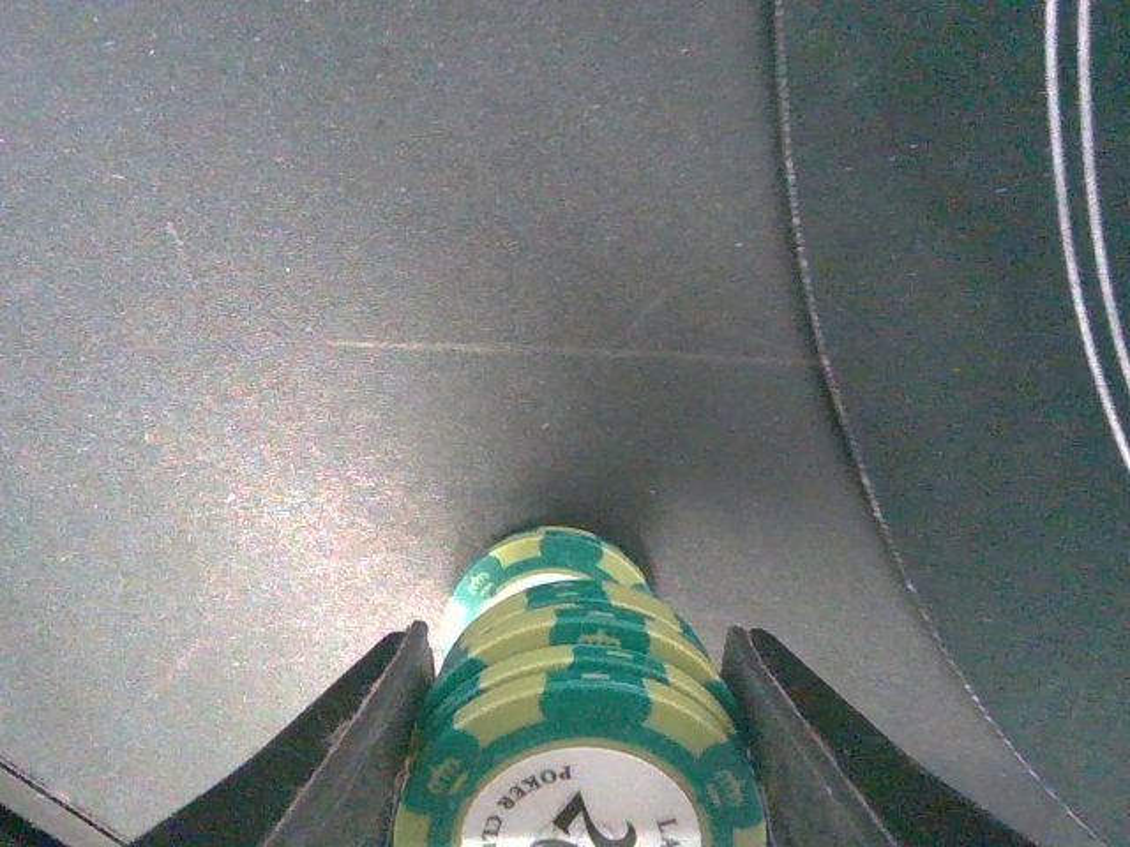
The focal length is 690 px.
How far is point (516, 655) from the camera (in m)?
0.078
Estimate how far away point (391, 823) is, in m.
0.078
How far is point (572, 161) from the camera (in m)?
0.119
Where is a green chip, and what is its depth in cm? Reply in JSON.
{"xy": [571, 757], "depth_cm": 7.2}
